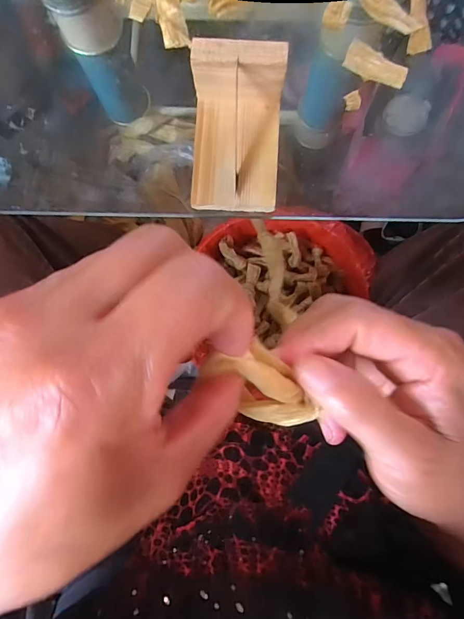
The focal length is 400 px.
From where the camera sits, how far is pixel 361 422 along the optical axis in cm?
15.5

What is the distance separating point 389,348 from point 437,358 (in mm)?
18

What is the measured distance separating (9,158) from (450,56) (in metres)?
0.585

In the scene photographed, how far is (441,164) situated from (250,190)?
0.571 feet

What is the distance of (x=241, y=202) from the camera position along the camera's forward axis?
34.9cm

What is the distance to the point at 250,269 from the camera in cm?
57.9

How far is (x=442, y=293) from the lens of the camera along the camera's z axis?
0.337m

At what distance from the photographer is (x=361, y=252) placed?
565mm

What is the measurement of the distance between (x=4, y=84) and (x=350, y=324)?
2.954 feet

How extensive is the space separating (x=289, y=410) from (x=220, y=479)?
0.158m

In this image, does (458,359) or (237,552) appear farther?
(237,552)

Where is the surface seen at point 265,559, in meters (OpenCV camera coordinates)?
(0.017, 0.128, 0.206)

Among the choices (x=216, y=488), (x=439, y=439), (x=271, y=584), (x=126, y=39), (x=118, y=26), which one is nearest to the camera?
(x=439, y=439)

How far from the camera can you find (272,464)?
12.83 inches

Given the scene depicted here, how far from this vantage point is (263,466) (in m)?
0.324

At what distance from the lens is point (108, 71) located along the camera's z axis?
0.637 meters

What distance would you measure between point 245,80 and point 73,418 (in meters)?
0.318

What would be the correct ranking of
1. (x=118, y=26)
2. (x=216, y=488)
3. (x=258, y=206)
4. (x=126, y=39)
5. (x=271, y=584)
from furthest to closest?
(x=126, y=39), (x=118, y=26), (x=258, y=206), (x=216, y=488), (x=271, y=584)

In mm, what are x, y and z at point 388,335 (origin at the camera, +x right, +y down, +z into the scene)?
(63, 10, 162)

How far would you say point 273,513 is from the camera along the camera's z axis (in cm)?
27.1

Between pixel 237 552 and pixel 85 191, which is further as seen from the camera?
pixel 85 191

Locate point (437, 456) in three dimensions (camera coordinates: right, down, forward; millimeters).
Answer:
(78, 56, 153)

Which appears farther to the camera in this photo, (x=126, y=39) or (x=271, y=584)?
(x=126, y=39)
